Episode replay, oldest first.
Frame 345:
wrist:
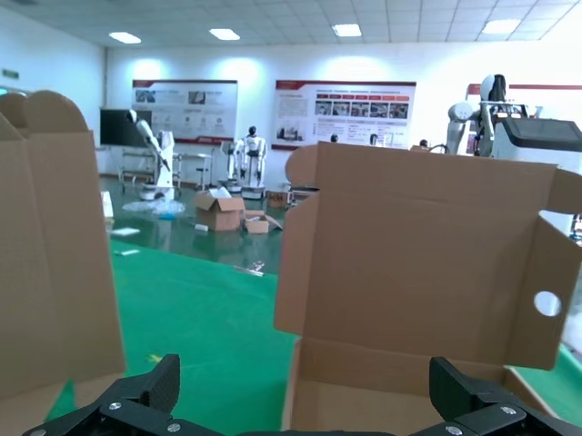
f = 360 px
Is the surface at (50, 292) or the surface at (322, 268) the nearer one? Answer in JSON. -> {"answer": "surface at (50, 292)"}
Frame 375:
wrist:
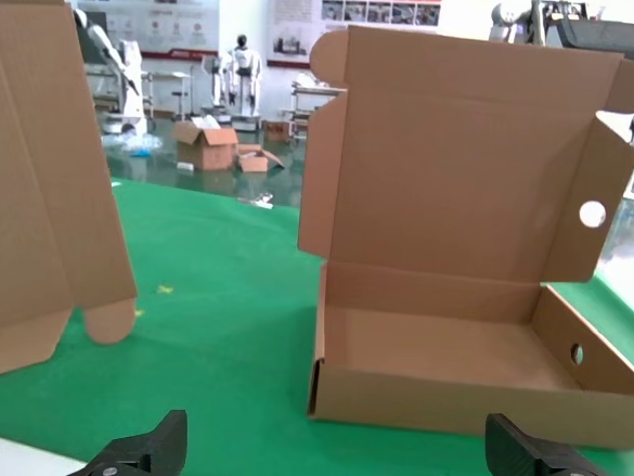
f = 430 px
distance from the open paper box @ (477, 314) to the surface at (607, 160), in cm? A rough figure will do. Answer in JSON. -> {"answer_cm": 19}
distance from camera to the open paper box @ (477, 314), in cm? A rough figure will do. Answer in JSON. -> {"answer_cm": 45}
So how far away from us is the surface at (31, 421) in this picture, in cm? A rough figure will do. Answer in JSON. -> {"answer_cm": 27}
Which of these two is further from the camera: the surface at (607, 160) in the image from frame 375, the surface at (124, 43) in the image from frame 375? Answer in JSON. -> {"answer": "surface at (124, 43) in the image from frame 375"}
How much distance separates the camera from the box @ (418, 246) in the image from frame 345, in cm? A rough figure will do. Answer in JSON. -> {"answer_cm": 36}
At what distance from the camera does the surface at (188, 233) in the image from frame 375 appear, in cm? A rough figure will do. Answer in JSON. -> {"answer_cm": 60}
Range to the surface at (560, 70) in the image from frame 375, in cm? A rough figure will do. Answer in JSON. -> {"answer_cm": 35}
